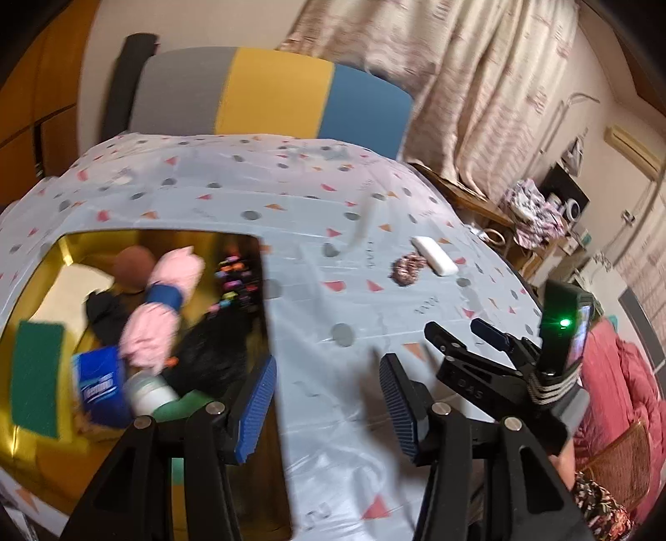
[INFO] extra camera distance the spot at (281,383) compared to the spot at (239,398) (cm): 13
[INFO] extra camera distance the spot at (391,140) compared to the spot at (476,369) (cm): 76
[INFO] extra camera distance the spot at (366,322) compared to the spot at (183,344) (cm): 13
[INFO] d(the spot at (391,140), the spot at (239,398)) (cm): 112
